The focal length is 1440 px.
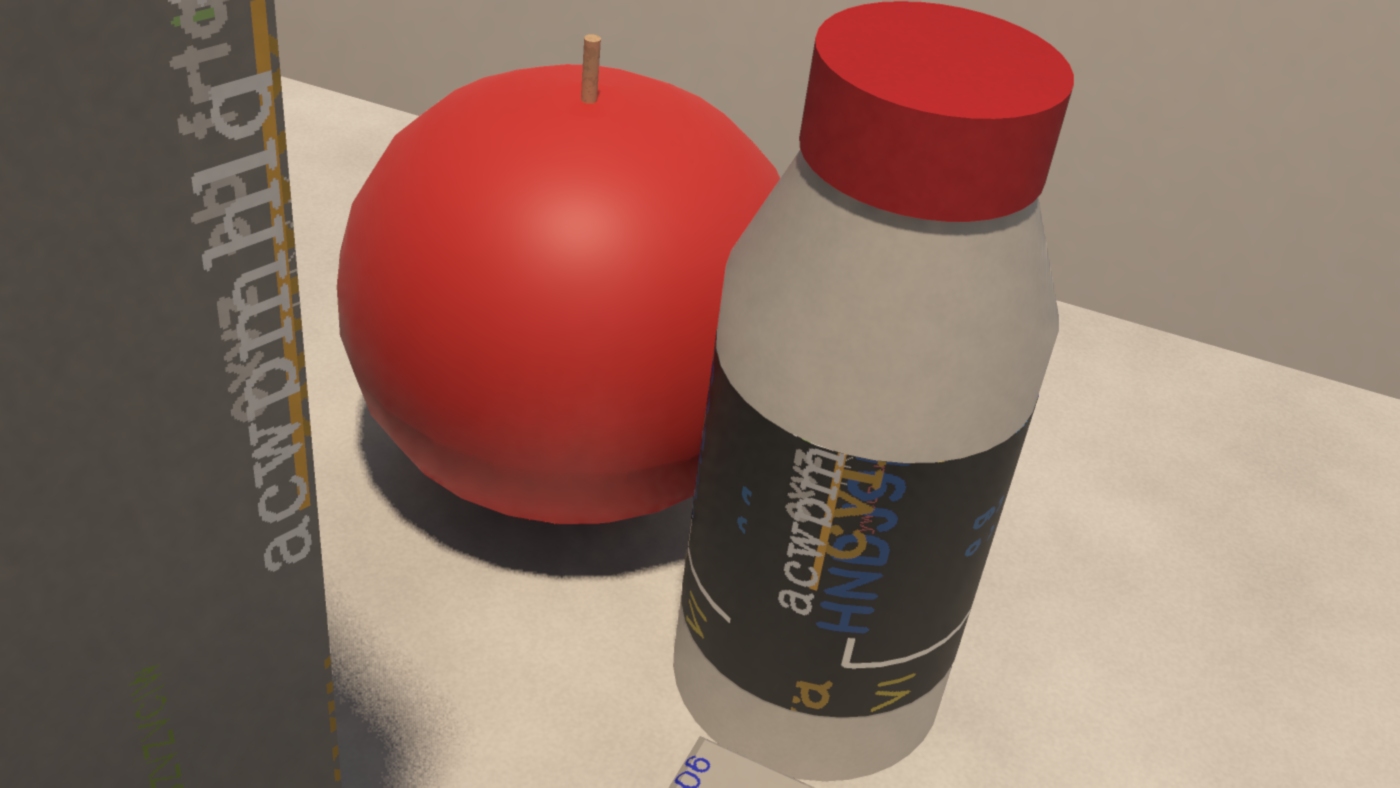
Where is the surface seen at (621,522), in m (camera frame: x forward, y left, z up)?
(0.255, 0.014, -0.023)

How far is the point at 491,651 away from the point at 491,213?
7.0 centimetres

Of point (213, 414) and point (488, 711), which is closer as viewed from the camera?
point (213, 414)

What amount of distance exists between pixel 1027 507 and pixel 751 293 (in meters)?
0.11

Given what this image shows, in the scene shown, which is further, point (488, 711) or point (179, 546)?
point (488, 711)

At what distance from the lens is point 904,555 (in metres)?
0.19

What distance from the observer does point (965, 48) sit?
16.8 centimetres

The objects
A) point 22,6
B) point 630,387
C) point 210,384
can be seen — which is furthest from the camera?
point 630,387

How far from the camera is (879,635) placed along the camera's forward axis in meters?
0.20

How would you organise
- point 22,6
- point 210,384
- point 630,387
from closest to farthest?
point 22,6 → point 210,384 → point 630,387

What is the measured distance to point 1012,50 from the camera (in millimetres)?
169

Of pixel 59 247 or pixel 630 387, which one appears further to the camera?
pixel 630 387

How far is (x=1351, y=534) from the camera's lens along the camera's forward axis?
0.27 metres

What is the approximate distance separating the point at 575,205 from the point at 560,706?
0.251ft

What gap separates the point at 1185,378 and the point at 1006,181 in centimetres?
16.2

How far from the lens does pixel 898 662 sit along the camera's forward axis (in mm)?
201

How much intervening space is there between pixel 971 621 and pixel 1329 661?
0.06m

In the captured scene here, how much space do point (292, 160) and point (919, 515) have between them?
21.1 centimetres

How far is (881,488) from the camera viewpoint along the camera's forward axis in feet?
0.59

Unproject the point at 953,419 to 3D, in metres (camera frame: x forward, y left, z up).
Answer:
(0.173, -0.030, -0.003)

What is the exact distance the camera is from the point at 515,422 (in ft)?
0.69

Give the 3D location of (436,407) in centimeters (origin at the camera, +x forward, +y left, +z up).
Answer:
(21.5, 3.9, -0.2)

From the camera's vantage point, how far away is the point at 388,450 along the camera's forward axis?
263 millimetres
